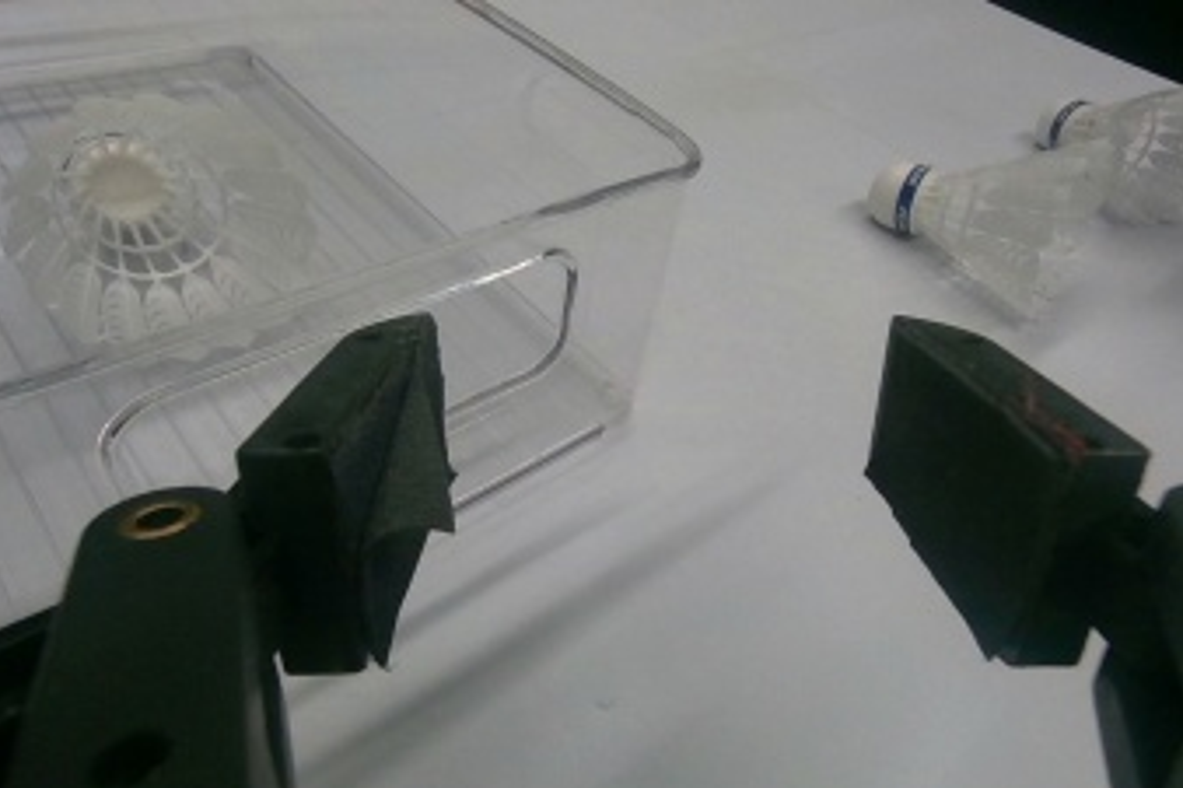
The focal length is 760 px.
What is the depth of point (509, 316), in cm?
23.1
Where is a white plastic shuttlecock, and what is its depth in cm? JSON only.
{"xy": [1167, 131], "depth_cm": 34.0}
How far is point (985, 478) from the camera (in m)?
0.086
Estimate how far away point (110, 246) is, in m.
0.209
